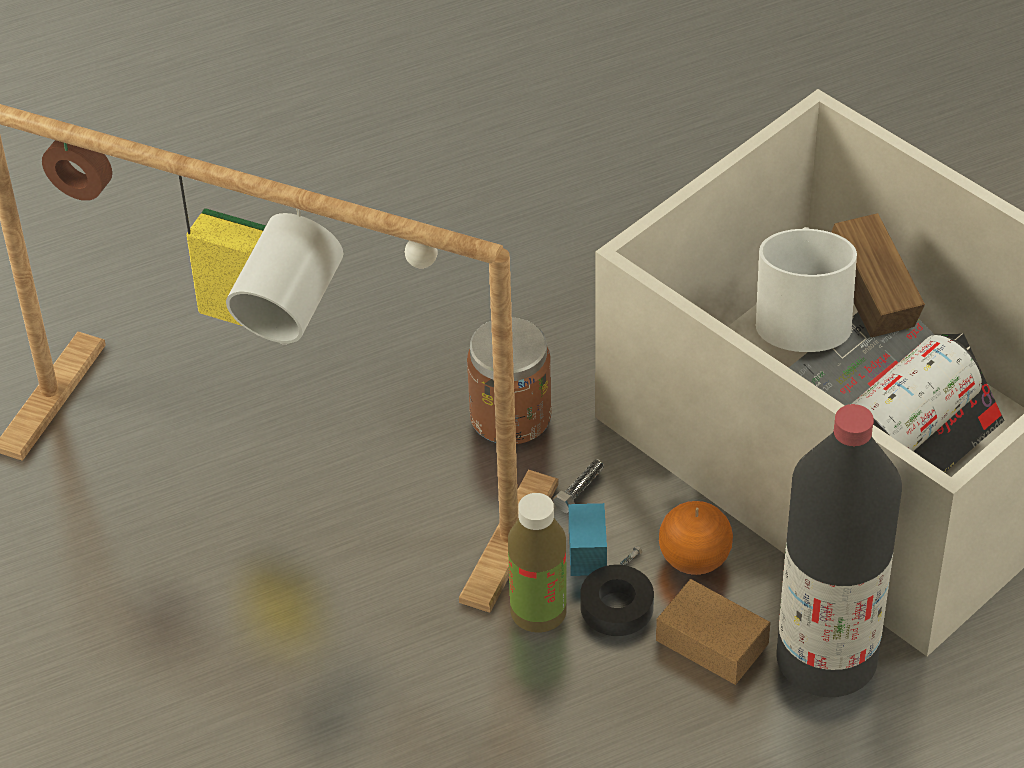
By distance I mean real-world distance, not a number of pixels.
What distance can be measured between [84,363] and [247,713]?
1.455 feet

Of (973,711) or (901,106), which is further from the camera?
(901,106)

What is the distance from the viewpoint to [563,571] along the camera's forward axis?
2204mm

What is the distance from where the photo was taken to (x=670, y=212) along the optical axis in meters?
2.286

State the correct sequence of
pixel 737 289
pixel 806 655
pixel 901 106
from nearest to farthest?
1. pixel 806 655
2. pixel 737 289
3. pixel 901 106

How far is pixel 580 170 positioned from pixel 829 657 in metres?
0.698

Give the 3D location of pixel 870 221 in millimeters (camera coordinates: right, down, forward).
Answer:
(329, -149, 2343)

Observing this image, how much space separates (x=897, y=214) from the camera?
7.828 ft

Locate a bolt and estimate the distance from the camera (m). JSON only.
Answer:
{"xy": [577, 486], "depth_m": 2.339}

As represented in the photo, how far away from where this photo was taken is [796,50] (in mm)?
2765

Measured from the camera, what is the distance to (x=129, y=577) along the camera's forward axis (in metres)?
2.297

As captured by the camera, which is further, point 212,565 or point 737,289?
point 737,289

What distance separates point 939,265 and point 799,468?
41.4 cm

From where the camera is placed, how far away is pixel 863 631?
2.131 meters

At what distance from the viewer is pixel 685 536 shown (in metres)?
2.244

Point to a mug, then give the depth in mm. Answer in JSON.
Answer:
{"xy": [285, 278], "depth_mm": 2077}

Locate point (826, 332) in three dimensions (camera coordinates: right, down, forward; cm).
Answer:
(28.1, -4.6, 227.8)

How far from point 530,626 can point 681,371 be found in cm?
26.1

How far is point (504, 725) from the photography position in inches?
85.81
